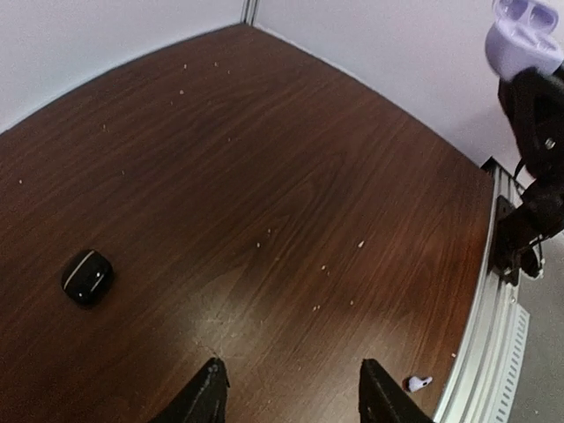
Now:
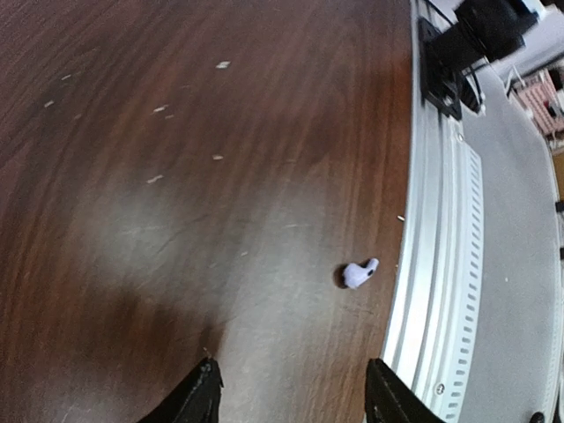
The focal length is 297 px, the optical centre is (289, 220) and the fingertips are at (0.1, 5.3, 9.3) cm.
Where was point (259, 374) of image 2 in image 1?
out of view
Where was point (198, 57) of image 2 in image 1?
[348, 236]
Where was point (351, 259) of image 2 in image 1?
[415, 374]
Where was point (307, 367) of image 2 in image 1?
out of view
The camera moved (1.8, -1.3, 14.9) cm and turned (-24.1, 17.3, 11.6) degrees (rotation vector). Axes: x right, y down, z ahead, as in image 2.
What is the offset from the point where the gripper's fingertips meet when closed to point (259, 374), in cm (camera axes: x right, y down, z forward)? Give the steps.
Match in image 1: out of view, so can't triangulate
Estimated depth ~ 15.9 cm
Right of the camera ~ -1.8 cm
Down from the camera ~ 9.1 cm
Offset = (right, down, depth) - fingertips = (-1.8, 9.1, 15.9) - (0.1, 5.3, 9.3) = (-1.9, 3.8, 6.6) cm
Is that point where the fingertips would close? no
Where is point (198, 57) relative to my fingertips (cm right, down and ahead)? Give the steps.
Match in image 1: (348, 236)
Lens distortion: too large to triangulate
Estimated depth ~ 18.8 cm
Right of the camera ~ -6.7 cm
Down from the camera ~ -11.9 cm
Offset = (right, down, depth) - fingertips = (-6.7, -11.9, 18.8) - (0.1, 5.3, 9.3) = (-6.8, -17.2, 9.5) cm
Is that point where the fingertips would close? no
